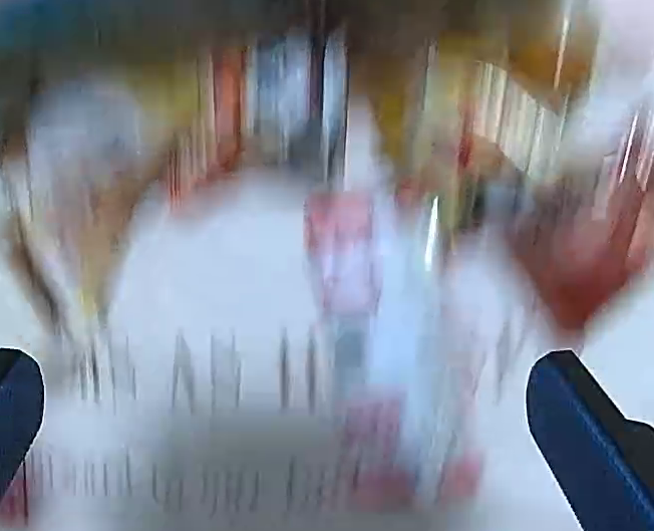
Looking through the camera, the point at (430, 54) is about 0.257 m away.
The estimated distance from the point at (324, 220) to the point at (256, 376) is 0.079 m.
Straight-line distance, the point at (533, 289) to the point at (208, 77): 0.175 m.
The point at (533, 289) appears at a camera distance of 0.255 m.
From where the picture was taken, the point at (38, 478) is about 0.315 m away.
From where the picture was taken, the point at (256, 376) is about 0.283 m away.
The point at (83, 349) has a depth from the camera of 0.301 m.
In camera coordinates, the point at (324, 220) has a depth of 0.272 m.
